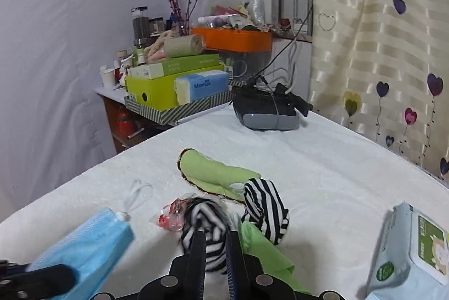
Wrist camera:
[request] Need the farther of the bed sheet near [339, 184] and the black-and-white striped cloth near [264, 210] from the camera.
A: the black-and-white striped cloth
B: the bed sheet
[reply] B
[request] I'd like to know the width of the black-and-white striped cloth near [264, 210].
A: 11.2cm
B: 6.8cm
C: 4.1cm
[reply] C
[request] How far is the green cloth near [207, 174] from me, looking through this camera?
A: 26.9cm
B: 48.8cm
C: 88.4cm
D: 160.1cm
[reply] A
[request] What is the true length of the black-and-white striped cloth near [264, 210], not its size in pixels?
A: 5.9cm
B: 9.6cm
[reply] A
